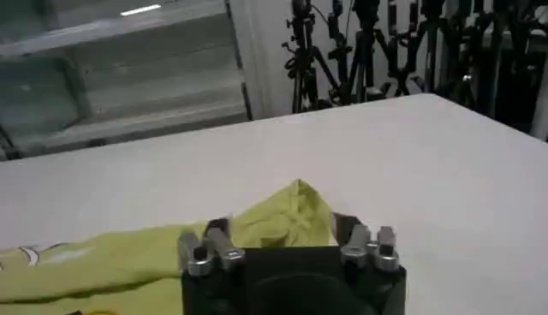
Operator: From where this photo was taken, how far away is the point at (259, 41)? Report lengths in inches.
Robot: 58.8 in
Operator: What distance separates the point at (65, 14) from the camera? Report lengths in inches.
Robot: 52.7 in
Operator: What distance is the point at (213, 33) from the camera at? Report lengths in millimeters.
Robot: 1326 mm
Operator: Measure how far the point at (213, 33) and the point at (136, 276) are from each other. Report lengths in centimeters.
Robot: 129.0 cm
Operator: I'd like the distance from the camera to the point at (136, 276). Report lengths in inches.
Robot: 10.4 in
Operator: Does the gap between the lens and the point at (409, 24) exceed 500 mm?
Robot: Yep
